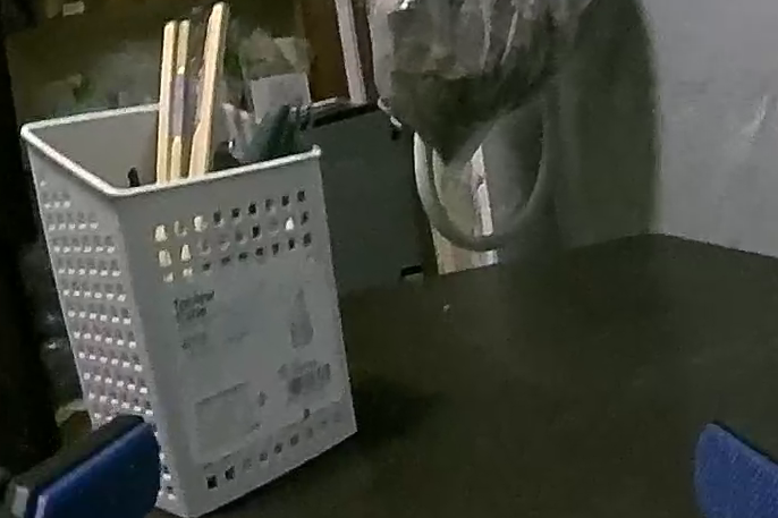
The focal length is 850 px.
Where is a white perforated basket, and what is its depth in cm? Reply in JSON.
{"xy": [202, 308], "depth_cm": 33.6}
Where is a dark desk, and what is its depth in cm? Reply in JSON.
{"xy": [758, 376], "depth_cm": 40.1}
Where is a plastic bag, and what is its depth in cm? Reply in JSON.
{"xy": [474, 2], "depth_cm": 70.2}
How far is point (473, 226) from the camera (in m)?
1.028
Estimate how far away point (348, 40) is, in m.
2.132
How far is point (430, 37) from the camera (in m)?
0.703
